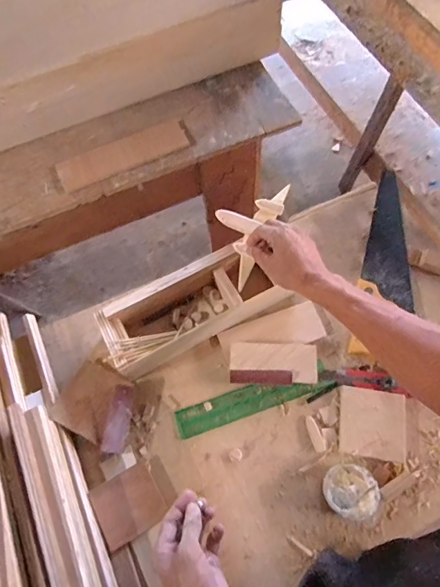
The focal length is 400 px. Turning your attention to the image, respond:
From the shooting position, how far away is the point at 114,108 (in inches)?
36.23

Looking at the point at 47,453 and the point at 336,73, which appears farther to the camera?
the point at 336,73

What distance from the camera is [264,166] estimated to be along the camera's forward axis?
5.558 ft

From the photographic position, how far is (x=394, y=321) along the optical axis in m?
0.454

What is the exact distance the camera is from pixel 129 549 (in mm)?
539

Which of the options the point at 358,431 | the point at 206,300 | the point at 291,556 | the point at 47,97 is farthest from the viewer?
the point at 47,97

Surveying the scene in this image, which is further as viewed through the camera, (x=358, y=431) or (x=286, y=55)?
(x=286, y=55)

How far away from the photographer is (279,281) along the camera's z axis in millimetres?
546

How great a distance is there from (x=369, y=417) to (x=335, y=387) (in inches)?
2.48

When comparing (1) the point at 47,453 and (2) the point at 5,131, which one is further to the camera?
(2) the point at 5,131

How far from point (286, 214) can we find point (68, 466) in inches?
51.18

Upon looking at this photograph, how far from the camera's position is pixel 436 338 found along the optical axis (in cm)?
42.1

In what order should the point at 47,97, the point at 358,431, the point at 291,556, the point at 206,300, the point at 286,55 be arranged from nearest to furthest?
the point at 291,556, the point at 358,431, the point at 206,300, the point at 47,97, the point at 286,55

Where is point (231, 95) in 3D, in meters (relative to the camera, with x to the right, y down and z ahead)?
(0.026, -0.448, 0.911)

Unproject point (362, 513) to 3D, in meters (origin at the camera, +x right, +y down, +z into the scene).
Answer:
(0.189, 0.291, 0.534)

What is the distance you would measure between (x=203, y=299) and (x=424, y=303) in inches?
14.81

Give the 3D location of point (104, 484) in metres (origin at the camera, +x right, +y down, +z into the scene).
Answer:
(-0.163, 0.270, 0.569)

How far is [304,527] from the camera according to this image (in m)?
0.556

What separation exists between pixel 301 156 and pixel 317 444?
4.482 feet

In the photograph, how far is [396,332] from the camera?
450mm

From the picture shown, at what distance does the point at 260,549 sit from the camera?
546mm

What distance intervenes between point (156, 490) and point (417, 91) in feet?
4.045

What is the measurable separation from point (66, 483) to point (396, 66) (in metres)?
1.340
